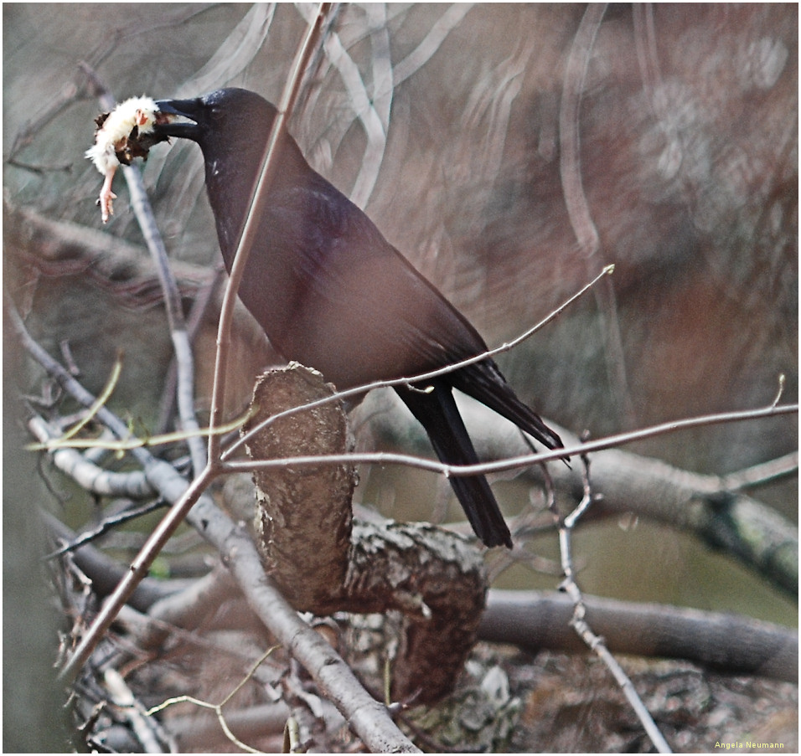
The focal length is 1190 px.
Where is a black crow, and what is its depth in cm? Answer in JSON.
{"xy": [346, 290], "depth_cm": 94.6}
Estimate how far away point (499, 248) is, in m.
1.041
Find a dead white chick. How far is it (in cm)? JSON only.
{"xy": [121, 143], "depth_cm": 95.7}
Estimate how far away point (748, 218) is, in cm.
108.2
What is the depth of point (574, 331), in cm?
106.1
